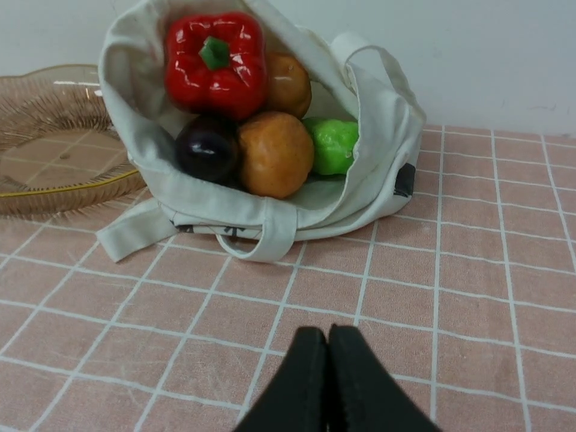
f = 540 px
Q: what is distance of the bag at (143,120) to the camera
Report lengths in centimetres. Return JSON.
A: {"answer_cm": 36.9}
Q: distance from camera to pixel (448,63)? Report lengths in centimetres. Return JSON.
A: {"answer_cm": 51.3}
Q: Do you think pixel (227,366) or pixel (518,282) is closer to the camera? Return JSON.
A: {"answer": "pixel (227,366)"}
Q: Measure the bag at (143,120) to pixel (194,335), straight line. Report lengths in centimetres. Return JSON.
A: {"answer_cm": 15.0}
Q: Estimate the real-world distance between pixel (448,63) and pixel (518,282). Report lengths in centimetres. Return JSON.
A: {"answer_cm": 24.2}
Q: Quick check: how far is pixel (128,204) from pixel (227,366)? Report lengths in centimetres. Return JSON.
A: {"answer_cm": 17.5}
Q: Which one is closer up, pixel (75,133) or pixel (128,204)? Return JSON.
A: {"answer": "pixel (128,204)"}
